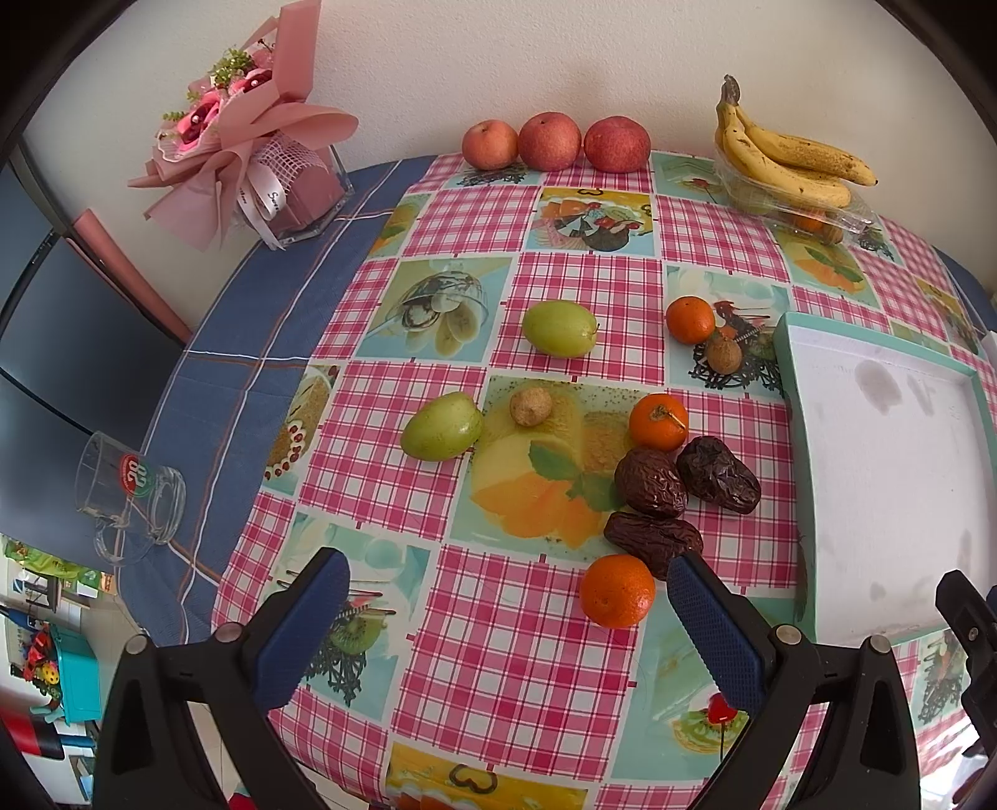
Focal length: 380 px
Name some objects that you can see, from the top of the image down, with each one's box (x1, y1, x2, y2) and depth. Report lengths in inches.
- red apple: [519, 112, 581, 171]; 13.0 in
- red apple: [583, 116, 651, 173]; 12.3 in
- red apple: [461, 120, 518, 171]; 14.0 in
- dried brown date: [676, 436, 761, 514]; 7.2 in
- dried brown date: [614, 447, 687, 518]; 7.6 in
- dried brown date: [604, 512, 703, 581]; 7.0 in

